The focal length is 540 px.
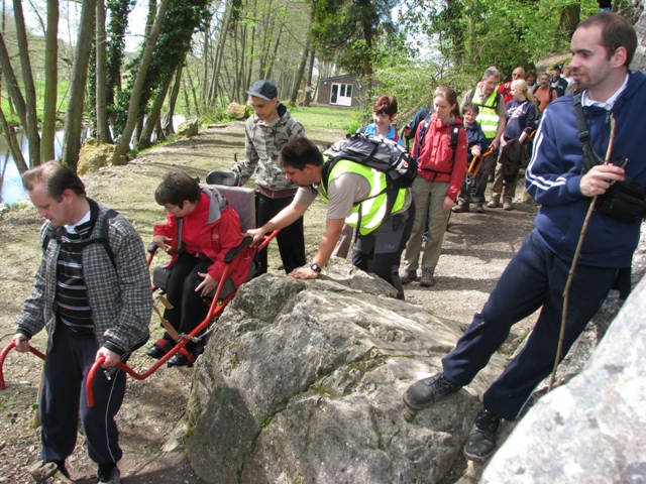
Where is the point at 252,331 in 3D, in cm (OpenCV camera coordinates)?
(-45, 58, 350)

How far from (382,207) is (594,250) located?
2.06 meters

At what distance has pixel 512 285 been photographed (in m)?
2.45

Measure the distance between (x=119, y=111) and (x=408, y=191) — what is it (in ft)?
52.7

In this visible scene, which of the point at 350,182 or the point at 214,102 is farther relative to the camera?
the point at 214,102

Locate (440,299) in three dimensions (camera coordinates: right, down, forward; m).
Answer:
(1.22, 0.60, 5.64)

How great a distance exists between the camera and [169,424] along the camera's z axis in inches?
158

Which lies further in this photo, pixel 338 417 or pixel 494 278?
pixel 494 278

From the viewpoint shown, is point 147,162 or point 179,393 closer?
point 179,393

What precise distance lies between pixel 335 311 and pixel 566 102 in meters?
1.83

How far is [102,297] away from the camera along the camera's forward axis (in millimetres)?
2951

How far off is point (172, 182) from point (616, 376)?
3355 mm

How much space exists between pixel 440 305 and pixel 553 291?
317 cm

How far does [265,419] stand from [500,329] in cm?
137

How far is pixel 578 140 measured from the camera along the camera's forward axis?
7.39ft

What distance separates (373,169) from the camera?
4055 millimetres

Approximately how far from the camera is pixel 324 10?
23.3 m

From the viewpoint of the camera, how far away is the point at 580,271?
2.28m

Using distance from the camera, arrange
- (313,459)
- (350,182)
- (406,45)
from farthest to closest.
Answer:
(406,45)
(350,182)
(313,459)

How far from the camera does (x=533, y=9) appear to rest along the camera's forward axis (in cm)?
1342

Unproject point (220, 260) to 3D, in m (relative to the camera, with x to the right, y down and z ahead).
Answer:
(-0.81, 0.15, 4.28)

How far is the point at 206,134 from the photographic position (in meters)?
20.9

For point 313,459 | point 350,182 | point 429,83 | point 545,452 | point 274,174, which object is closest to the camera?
point 545,452
